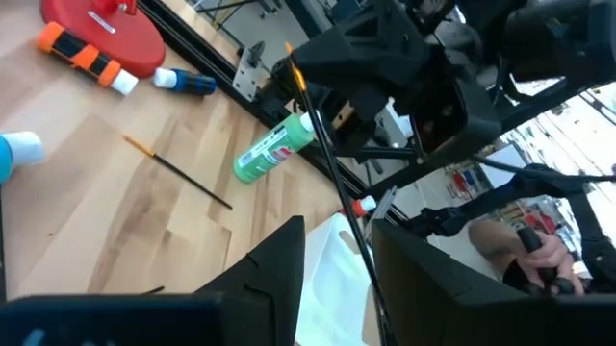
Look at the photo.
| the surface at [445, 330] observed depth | 6.0 cm |
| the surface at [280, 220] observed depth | 53.6 cm |
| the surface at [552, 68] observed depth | 21.2 cm |
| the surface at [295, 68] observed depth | 18.4 cm |
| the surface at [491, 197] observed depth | 78.7 cm |
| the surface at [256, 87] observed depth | 65.0 cm |
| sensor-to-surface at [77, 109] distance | 34.7 cm |
